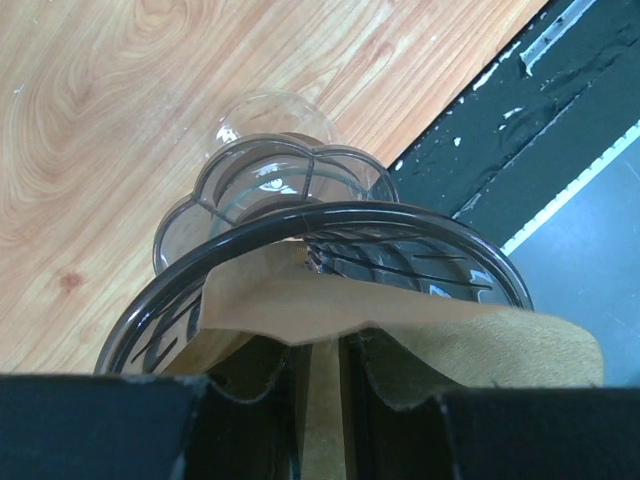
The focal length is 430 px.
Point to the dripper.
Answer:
(147,311)

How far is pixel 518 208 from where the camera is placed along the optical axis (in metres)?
0.33

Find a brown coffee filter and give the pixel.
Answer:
(497,345)

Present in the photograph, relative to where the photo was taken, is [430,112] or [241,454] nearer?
[241,454]

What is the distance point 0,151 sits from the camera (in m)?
0.26

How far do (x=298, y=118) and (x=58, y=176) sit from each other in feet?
0.50

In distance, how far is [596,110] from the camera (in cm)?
30.4

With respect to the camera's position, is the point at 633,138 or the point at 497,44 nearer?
the point at 497,44

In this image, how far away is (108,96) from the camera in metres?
0.25

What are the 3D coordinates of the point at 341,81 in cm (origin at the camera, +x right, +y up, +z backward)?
(1.4, 9.9, -27.0)

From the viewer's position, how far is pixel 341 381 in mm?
95

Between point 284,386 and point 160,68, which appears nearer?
point 284,386

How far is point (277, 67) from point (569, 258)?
0.949 feet

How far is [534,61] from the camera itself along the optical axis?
0.928ft

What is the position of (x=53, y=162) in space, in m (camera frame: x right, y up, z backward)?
(-0.161, 0.047, -0.263)

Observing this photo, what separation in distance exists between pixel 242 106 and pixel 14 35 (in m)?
0.12

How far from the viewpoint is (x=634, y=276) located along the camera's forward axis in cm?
39.1

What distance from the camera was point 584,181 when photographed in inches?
13.02

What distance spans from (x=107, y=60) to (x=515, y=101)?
0.846 feet
